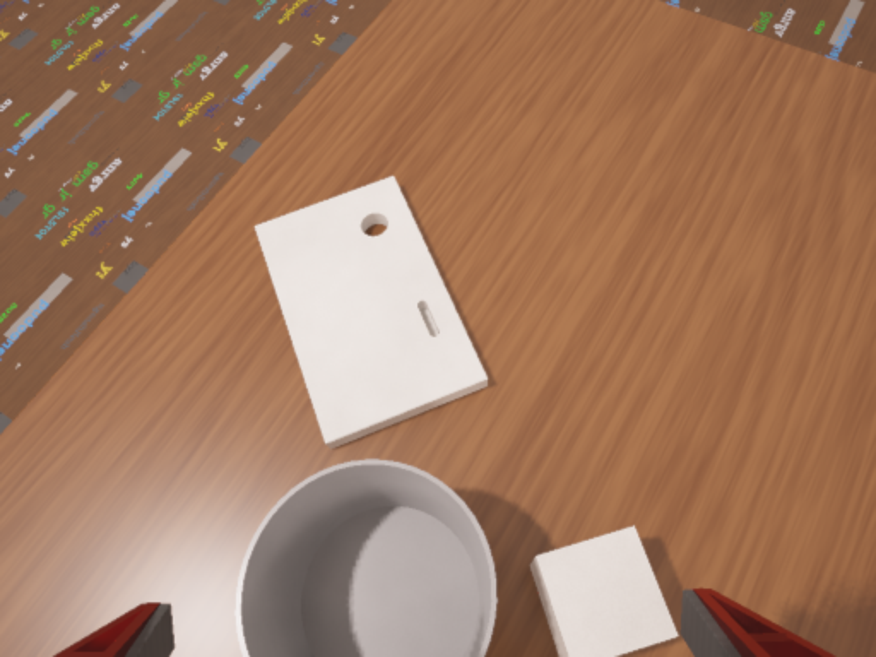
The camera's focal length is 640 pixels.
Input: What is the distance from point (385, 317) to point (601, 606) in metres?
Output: 0.160 metres
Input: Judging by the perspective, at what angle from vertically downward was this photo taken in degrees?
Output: 25 degrees
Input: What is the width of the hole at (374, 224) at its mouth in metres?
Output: 0.015 metres
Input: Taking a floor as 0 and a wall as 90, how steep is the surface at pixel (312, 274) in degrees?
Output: 0 degrees
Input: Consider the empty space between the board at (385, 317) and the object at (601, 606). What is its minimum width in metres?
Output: 0.081 metres
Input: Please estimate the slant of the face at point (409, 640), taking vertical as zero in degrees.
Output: 90 degrees
